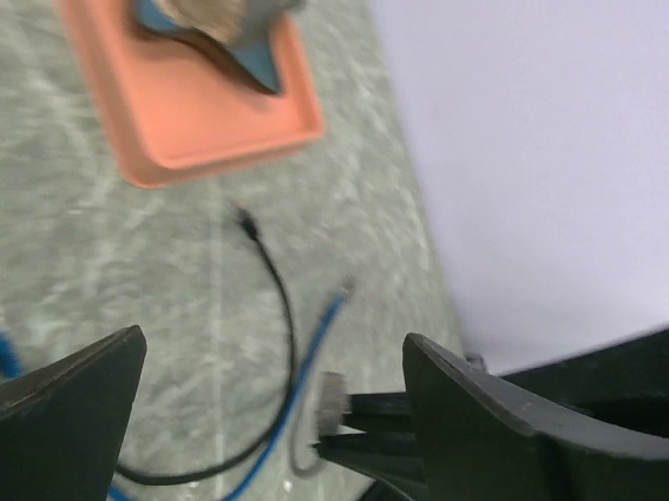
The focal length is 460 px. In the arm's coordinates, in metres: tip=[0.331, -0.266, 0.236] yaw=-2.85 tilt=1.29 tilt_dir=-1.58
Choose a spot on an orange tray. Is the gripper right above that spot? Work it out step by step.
Orange tray: at (179, 123)
Spot straight below the gripper: (37, 376)
Offset right in the image ≈ 0.072 m
Offset up in the image ≈ 0.214 m
Image right, in the arm's axes = (cos(yaw), sin(yaw)) = (cos(-2.85), sin(-2.85)) = (-0.958, -0.287)
Image up, in the arm's axes = (-sin(yaw), cos(yaw)) = (0.287, -0.958)
Move = offset right * image right + offset up * image up = 0.072 * (-0.958, -0.287) + 0.214 * (0.287, -0.958) = (-0.008, -0.226) m
Target = tip + move = (0.331, -0.266) + (-0.008, -0.226) = (0.323, -0.492) m
Length of the move = sqrt((-0.008)^2 + (-0.226)^2) = 0.226 m
Lined up (within 0.02 m)? 0.226 >= 0.02, so no
